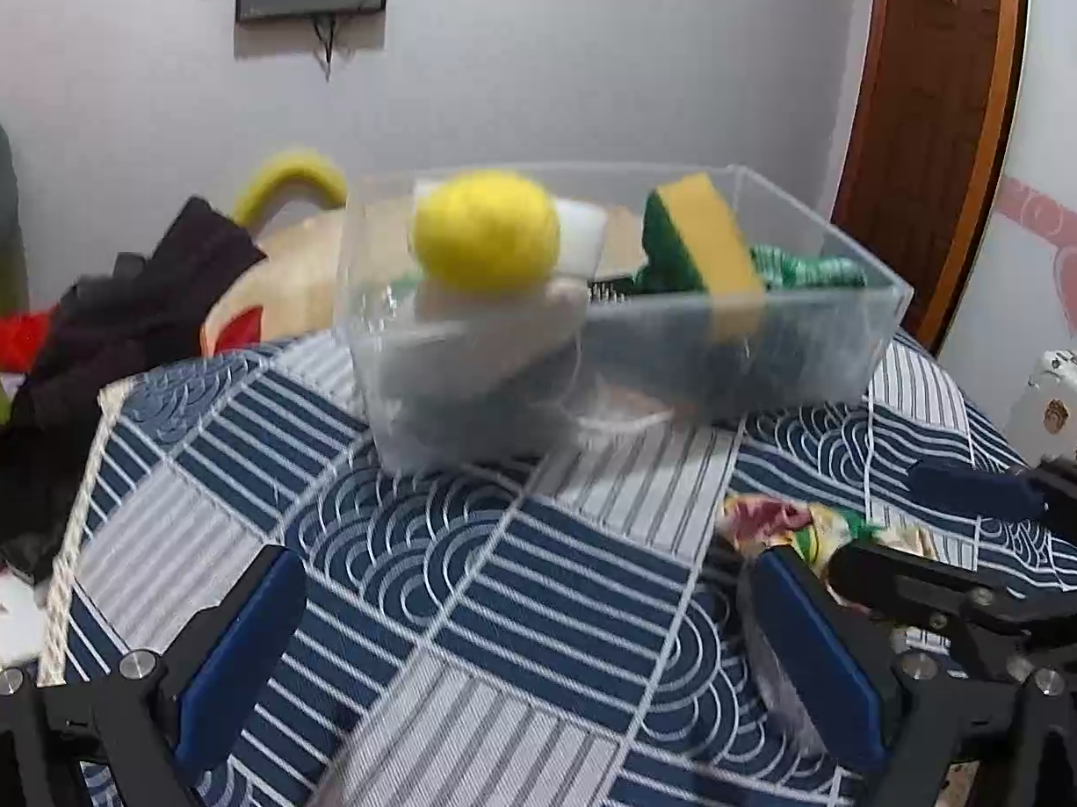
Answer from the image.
Input: Of the sponge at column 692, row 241 and the yellow ball, how many sit further left in the photo than the yellow ball: none or one?
Output: None
Input: If the sponge tows the yellow ball behind it, which way is the pair heading in the image, right or left?
Output: Right
